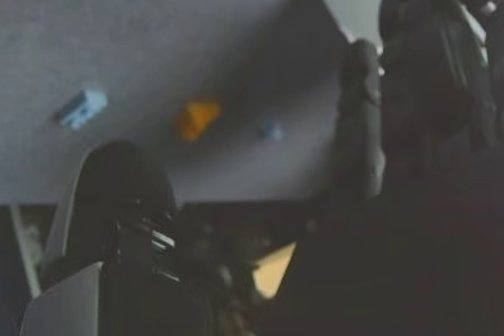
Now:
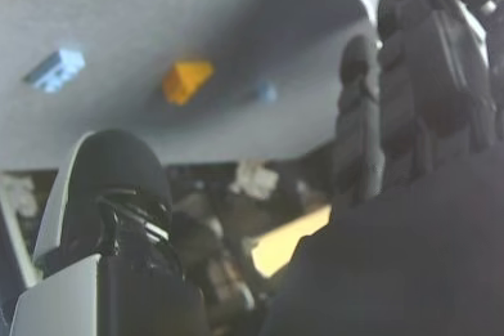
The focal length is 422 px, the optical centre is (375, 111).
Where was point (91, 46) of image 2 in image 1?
[113, 87]
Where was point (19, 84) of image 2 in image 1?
[49, 121]
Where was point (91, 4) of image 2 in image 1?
[116, 50]
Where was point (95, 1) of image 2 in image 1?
[119, 48]
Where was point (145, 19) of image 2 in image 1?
[162, 63]
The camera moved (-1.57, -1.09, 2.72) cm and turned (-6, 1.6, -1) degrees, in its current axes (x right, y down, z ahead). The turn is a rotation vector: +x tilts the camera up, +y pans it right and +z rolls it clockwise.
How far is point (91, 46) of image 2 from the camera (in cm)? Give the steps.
In image 1: (113, 87)
Lens distortion: small
Without the rotation = (113, 87) rotated by (6, -1.6, 1) degrees = (94, 37)
Disparity in y = 37 - 46 = -9 px, too small to triangulate
Estimated depth ≈ 27.8 cm
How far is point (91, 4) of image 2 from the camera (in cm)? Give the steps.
In image 1: (116, 50)
Lens distortion: small
Without the rotation = (116, 50) rotated by (6, -1.6, 1) degrees = (95, -2)
Disparity in y = -2 - 4 = -6 px, too small to triangulate
Estimated depth ≈ 24.3 cm
